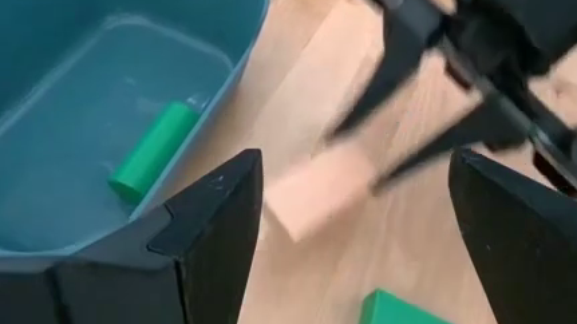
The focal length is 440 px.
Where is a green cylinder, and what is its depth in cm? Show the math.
Pixel: (157, 149)
Opposite edges: (121, 195), (187, 104)
Apparent size = √((187 - 121)² + (195 - 104)²) = 112 px
Real size ≈ 6.4 cm
Distance = focal length × real size / apparent size = 440 × 6.4 / 112 = 25.1 cm
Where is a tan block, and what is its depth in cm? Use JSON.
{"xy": [317, 194], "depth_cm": 20.8}
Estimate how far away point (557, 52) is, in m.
0.17
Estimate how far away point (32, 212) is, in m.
0.24
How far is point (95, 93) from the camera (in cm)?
29.4
